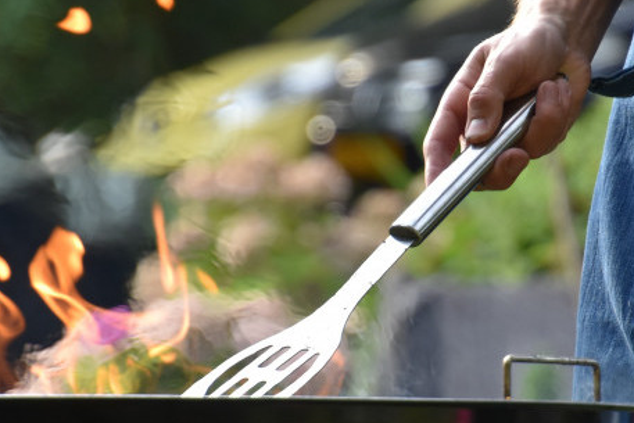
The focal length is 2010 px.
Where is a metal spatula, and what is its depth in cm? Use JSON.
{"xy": [333, 314], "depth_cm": 132.7}
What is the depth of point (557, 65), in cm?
145.5
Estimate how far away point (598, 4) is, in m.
1.502
